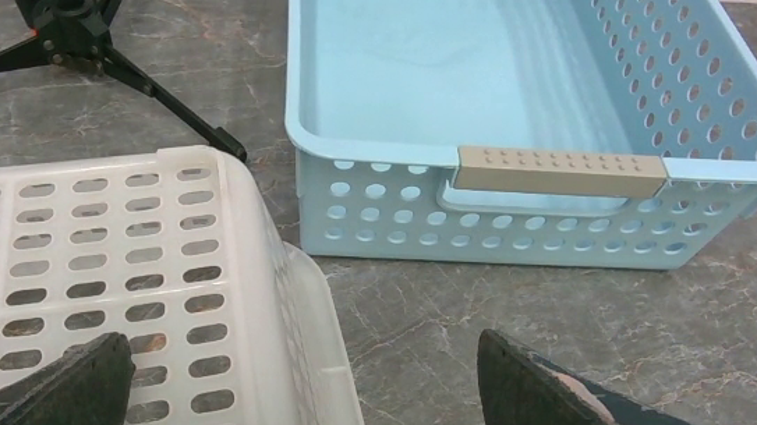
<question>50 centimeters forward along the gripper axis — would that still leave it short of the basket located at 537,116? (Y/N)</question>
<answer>N</answer>
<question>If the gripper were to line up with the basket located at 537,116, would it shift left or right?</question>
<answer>right</answer>
